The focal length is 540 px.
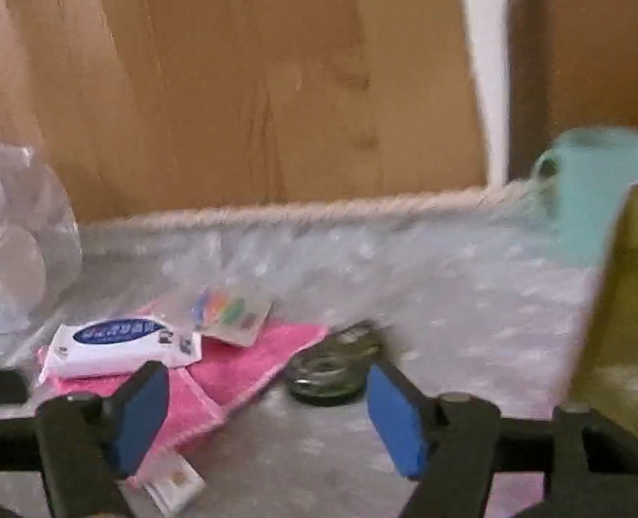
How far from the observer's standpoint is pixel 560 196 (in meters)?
0.425

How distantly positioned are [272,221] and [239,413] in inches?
9.88

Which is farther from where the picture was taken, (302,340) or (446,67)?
(446,67)

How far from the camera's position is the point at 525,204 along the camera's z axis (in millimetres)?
460

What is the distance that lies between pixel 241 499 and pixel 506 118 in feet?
1.239

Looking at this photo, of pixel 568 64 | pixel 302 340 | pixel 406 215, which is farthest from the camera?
pixel 406 215

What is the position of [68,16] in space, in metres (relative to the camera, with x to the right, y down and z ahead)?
(-0.228, -0.226, 0.429)

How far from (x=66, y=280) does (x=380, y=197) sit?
293 millimetres

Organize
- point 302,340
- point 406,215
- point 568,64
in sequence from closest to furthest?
1. point 302,340
2. point 568,64
3. point 406,215

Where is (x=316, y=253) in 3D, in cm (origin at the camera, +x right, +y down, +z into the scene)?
(-0.2, -0.5, 49.2)

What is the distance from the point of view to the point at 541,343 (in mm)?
304

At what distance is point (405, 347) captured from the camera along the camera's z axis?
0.324m

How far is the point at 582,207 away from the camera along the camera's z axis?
40.7 centimetres

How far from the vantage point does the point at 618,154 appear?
373 millimetres

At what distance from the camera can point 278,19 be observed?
430 mm

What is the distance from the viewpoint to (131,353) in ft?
0.997

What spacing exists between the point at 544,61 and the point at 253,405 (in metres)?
0.355

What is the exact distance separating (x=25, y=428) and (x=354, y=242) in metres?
0.424

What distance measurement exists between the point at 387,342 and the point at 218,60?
284 millimetres

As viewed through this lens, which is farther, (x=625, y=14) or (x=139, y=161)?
(x=139, y=161)

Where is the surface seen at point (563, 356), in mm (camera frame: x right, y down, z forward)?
(140, 56, 286)

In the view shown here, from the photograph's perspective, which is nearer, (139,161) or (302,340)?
(302,340)

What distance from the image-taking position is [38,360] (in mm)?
343
